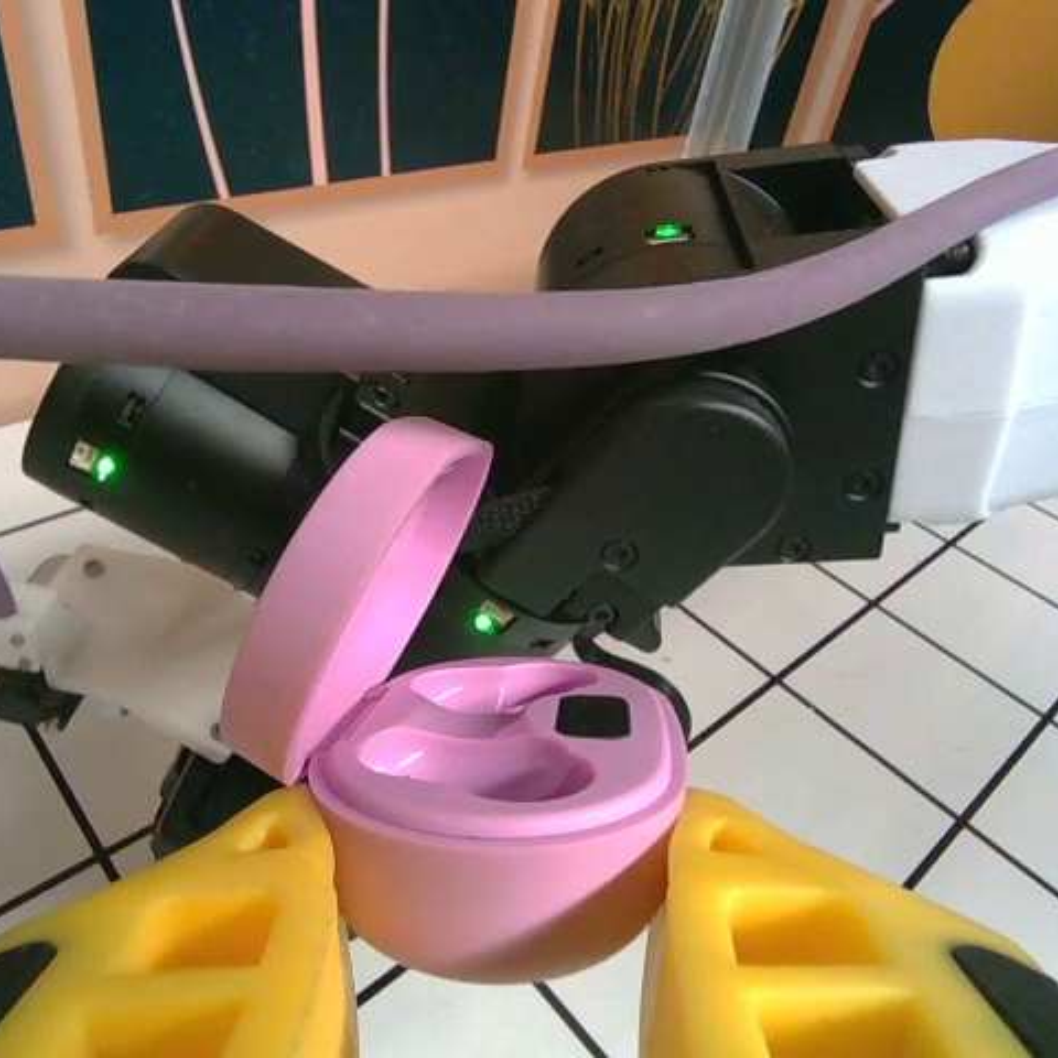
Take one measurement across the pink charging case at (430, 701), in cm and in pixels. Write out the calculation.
Physical span ≈ 4.9 cm
Opposite edges: (304, 522), (607, 953)
Span in pixels = √((607 - 304)² + (953 - 522)²) = 527 px
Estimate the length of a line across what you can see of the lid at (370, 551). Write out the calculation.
Physical span ≈ 3.9 cm
Opposite edges: (252, 762), (442, 426)
Span in pixels = √((442 - 252)² + (762 - 426)²) = 386 px
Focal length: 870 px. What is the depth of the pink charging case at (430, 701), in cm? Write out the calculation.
Depth = focal length · physical span / span in pixels = 870 · 4.9 / 527 = 8.1 cm
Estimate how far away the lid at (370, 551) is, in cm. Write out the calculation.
Depth = focal length · physical span / span in pixels = 870 · 3.9 / 386 = 8.8 cm
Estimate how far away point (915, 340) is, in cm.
13.6
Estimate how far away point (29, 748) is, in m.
0.35
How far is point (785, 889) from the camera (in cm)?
7.1
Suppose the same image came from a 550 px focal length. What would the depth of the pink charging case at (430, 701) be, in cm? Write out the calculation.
Depth = focal length · physical span / span in pixels = 550 · 4.9 / 527 = 5.1 cm
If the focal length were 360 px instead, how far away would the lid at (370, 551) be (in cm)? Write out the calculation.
Depth = focal length · physical span / span in pixels = 360 · 3.9 / 386 = 3.6 cm
